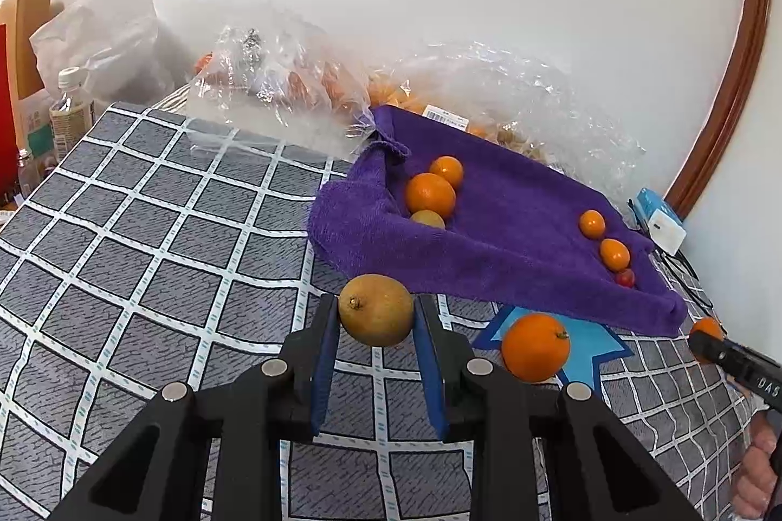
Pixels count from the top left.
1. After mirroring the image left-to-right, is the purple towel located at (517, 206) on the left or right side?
Left
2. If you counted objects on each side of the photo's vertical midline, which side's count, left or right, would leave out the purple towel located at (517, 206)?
Left
